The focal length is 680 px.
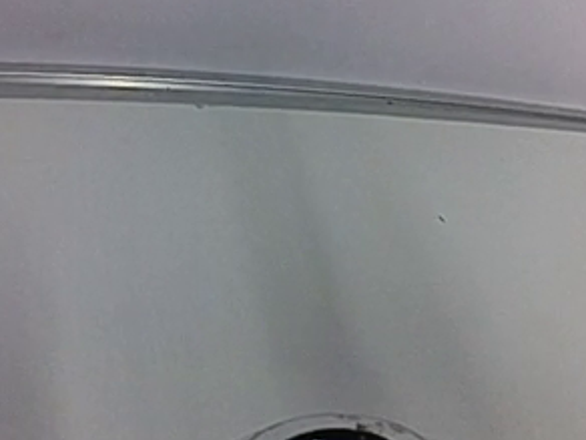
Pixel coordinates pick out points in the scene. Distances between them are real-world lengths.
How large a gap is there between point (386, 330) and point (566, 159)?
0.283 meters

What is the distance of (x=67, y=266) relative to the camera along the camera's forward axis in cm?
37.2

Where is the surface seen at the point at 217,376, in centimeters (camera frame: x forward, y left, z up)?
(36.3, 4.1, -8.4)

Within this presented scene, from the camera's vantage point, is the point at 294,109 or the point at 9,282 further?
the point at 294,109

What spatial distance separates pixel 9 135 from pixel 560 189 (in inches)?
17.17

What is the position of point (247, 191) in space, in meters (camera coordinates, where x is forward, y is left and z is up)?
(0.443, 0.029, 0.018)

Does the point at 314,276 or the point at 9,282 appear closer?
the point at 9,282

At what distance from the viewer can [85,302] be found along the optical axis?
36.2cm

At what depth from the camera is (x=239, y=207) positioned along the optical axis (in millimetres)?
434

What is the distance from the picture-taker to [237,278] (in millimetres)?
404

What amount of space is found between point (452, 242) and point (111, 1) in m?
0.293

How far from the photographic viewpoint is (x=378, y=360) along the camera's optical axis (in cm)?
40.0

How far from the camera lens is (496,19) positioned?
53.7 cm

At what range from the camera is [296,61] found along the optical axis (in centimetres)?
53.3

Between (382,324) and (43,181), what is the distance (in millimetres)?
226

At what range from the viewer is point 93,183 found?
409 millimetres

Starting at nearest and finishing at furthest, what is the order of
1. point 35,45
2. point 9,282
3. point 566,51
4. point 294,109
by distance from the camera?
1. point 9,282
2. point 35,45
3. point 294,109
4. point 566,51

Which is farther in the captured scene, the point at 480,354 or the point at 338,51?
the point at 338,51

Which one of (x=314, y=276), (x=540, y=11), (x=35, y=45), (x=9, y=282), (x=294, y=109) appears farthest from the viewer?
(x=540, y=11)

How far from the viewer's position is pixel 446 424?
0.387 m

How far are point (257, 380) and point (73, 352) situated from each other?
101mm

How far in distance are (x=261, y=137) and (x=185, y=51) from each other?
0.093 metres

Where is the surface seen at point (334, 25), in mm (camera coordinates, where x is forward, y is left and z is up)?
(510, -31, 150)
